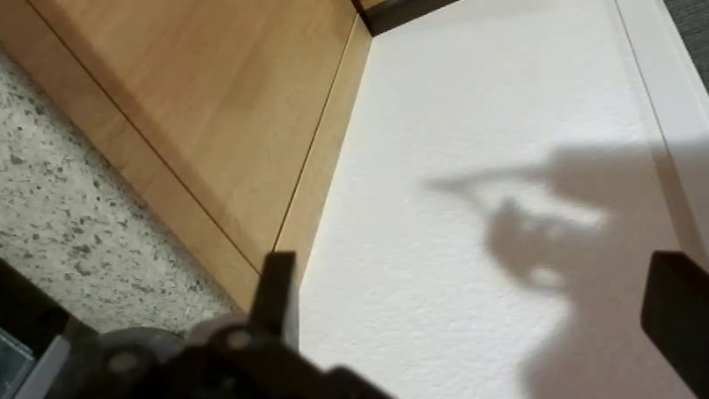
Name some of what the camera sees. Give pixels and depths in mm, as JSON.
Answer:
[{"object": "wall", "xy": [414, 114], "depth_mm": 853}]

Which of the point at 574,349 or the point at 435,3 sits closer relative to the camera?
the point at 574,349

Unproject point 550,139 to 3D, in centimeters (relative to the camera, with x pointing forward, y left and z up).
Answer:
(68.0, -20.5, 6.3)

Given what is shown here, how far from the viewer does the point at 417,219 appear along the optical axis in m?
0.679

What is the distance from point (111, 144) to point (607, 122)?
0.472 m

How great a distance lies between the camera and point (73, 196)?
0.455 meters

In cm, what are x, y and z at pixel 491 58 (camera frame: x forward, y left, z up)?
(86.9, -18.4, 18.9)

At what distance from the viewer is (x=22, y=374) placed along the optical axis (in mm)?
482

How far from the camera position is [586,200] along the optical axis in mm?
588

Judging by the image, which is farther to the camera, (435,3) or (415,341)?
(435,3)

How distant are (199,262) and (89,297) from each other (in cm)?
9.3

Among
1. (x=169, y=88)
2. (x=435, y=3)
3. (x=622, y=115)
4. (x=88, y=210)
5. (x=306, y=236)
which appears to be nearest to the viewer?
(x=88, y=210)

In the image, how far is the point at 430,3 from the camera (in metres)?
1.102

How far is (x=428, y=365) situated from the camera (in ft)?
1.731

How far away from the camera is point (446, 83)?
0.874 metres

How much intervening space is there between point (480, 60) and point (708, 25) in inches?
18.76

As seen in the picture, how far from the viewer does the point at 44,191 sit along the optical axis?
0.456m

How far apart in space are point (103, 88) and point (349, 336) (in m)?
0.301
